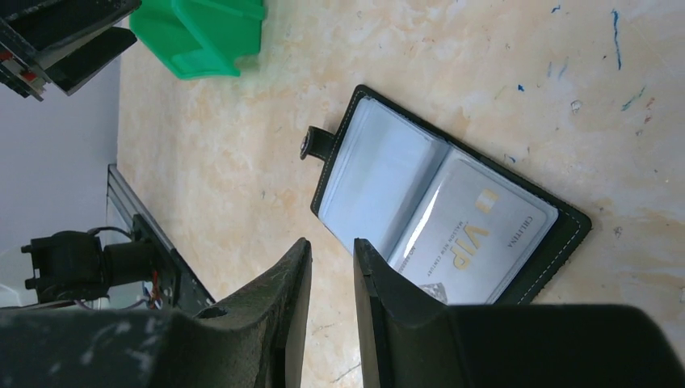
With 12 o'clock as straight ahead, which is closer to the direction of the green bin near column 198, row 32 for a viewer at the camera looking where it looks: 9 o'clock or 3 o'clock? Return JSON. -> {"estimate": "9 o'clock"}
In a left-to-right mirrored copy of this picture, which half holds the part of the green bin near column 198, row 32: left or right? Return JSON. -> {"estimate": "right"}
